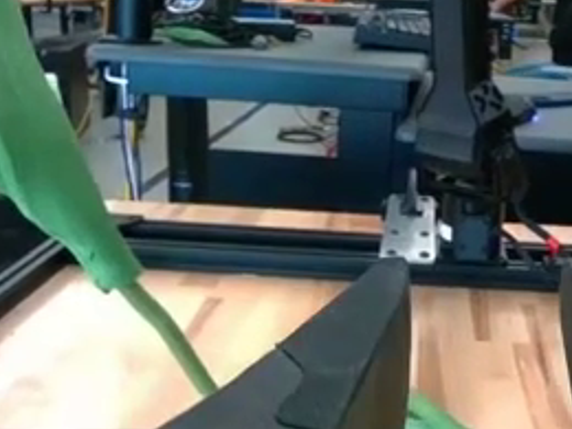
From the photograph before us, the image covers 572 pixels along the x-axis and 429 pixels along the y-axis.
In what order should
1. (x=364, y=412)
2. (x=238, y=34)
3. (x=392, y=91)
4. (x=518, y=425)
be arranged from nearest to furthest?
(x=364, y=412) → (x=518, y=425) → (x=392, y=91) → (x=238, y=34)

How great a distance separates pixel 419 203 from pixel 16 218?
72.95 inches

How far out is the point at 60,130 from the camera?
161mm

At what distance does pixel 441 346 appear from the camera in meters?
0.53

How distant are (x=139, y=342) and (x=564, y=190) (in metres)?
0.67

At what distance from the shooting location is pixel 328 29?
1.31 meters

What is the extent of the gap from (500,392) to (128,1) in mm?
801

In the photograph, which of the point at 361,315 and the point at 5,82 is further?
the point at 5,82

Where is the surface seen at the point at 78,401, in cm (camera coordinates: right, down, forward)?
(-12.4, 11.4, 47.8)

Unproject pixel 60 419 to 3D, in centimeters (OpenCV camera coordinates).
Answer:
(-12.9, 12.0, 46.1)

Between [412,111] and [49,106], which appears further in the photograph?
[412,111]

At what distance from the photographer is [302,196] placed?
1.35m

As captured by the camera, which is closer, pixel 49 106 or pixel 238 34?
pixel 49 106

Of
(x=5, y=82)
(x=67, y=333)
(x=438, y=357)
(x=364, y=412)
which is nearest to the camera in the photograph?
(x=364, y=412)

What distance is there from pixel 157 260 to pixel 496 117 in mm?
324

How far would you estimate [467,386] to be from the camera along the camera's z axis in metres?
0.48

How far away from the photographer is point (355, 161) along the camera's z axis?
99.4cm

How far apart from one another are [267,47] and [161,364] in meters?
0.65

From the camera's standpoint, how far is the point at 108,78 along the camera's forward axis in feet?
3.45

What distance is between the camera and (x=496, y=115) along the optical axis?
1.886 feet

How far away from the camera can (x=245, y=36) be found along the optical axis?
1.08 m

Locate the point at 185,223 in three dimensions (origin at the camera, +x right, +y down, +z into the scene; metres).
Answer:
(-0.093, 0.007, 0.726)

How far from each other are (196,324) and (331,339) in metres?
0.50
